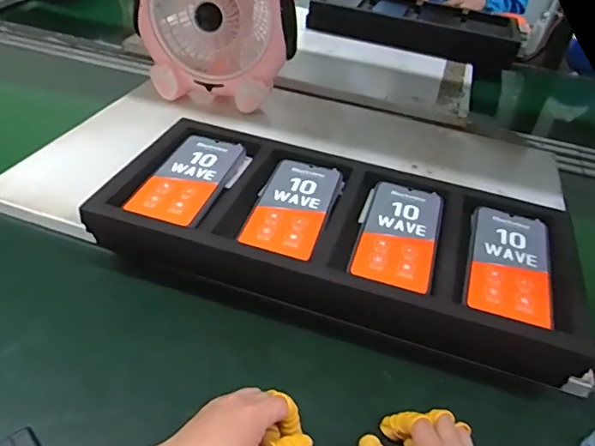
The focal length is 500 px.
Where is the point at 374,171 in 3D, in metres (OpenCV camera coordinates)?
(0.092, -0.061, 0.598)

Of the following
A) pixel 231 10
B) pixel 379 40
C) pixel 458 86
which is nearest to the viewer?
pixel 231 10

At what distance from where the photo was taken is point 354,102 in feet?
2.994

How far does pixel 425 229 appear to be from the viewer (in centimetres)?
53.3

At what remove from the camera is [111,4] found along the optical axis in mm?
1417

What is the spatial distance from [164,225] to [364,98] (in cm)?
55.6

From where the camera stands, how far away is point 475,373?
18.27 inches

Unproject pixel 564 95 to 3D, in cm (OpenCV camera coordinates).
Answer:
(65.5, -31.2, 122.9)

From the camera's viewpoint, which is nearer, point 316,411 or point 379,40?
point 316,411

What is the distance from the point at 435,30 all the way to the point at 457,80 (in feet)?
0.585

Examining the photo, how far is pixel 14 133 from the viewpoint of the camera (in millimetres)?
932

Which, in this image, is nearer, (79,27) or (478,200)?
(478,200)

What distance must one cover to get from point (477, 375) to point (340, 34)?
2.973 ft

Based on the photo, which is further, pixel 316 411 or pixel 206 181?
pixel 206 181

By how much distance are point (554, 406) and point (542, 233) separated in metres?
0.182

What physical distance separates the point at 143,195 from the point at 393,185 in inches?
11.12

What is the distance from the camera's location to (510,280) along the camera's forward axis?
481 millimetres

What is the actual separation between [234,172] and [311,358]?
23.6 cm

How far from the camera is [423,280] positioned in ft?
1.542

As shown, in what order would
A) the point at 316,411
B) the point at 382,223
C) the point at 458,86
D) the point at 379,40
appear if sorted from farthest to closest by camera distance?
1. the point at 379,40
2. the point at 458,86
3. the point at 382,223
4. the point at 316,411

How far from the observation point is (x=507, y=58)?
111.9 cm

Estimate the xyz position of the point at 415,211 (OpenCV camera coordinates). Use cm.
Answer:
(13.1, -1.3, 55.5)

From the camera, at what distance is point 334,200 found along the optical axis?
55.8 cm
